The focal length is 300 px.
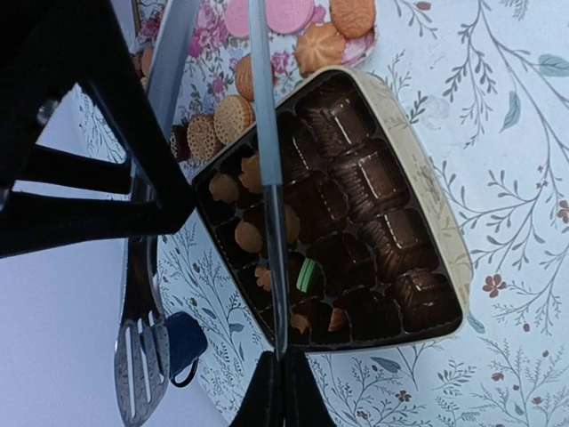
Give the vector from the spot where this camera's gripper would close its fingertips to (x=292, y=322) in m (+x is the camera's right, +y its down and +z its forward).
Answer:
(0.010, 0.055, 0.179)

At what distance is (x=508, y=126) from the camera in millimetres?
151

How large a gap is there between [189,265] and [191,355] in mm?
152

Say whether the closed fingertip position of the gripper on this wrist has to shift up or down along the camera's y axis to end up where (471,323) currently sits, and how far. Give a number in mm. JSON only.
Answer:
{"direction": "down", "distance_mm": 40}

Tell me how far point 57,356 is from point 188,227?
0.37m

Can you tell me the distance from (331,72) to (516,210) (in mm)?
152

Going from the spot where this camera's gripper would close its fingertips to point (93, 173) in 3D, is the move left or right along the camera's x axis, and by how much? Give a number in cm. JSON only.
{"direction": "left", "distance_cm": 7.1}

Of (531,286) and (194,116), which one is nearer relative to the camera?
(531,286)

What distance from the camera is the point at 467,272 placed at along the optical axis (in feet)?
0.60

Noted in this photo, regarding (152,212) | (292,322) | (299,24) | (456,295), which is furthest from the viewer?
(292,322)

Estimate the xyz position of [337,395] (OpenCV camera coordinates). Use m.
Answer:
(0.068, 0.227, 0.319)

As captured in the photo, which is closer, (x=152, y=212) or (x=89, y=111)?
(x=152, y=212)

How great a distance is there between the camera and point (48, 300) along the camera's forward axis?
1.398 feet

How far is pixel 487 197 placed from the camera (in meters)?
0.17

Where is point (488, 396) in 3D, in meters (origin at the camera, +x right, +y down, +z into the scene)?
(0.195, 0.176, 0.202)

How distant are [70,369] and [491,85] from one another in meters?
0.69

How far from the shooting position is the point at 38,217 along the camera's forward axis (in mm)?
62

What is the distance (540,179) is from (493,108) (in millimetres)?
55

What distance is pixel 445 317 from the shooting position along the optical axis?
0.17 m

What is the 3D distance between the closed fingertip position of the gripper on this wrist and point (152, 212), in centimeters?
6.8

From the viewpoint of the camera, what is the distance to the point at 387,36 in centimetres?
17.9

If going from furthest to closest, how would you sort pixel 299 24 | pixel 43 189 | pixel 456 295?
pixel 43 189, pixel 299 24, pixel 456 295

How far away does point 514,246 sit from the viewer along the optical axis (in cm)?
16.8

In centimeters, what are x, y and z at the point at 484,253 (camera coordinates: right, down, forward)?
(14.5, 3.2, 18.4)

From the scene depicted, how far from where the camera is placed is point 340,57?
0.648 ft

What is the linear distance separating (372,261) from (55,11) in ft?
0.67

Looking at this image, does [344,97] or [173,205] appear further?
[344,97]
